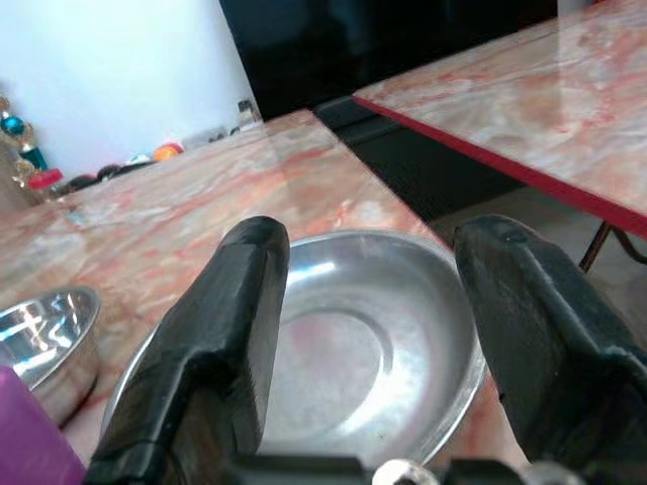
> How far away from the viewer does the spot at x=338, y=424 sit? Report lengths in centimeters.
The camera sees the spot at x=338, y=424 at a depth of 17.2cm.
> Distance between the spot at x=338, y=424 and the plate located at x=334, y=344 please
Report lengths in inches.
A string stretched from the spot at x=338, y=424 to the plate located at x=334, y=344 would measure 1.9in.
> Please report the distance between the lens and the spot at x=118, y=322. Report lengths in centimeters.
The camera is separated from the spot at x=118, y=322 by 32.2cm.
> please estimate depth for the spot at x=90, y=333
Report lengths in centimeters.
The range from the camera to the spot at x=90, y=333 is 24.9cm.
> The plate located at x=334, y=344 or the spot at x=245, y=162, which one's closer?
Of the spot at x=245, y=162 and the plate located at x=334, y=344, the lower depth value goes to the plate located at x=334, y=344.
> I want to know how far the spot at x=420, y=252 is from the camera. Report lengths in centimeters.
Looking through the camera, the spot at x=420, y=252 is about 22.5cm away.
